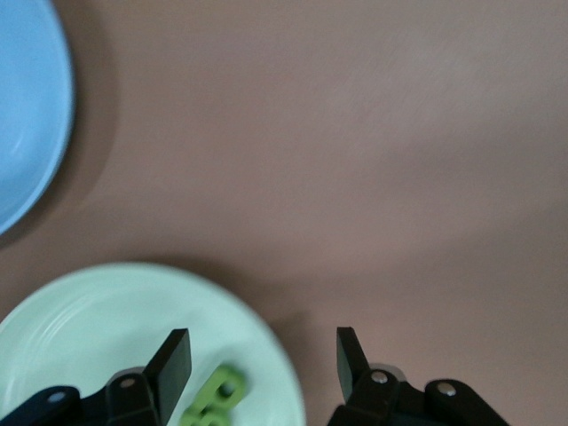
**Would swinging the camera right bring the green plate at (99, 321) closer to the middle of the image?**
no

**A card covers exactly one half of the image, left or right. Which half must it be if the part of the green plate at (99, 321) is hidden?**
left

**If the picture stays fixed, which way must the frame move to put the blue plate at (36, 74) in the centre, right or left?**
left

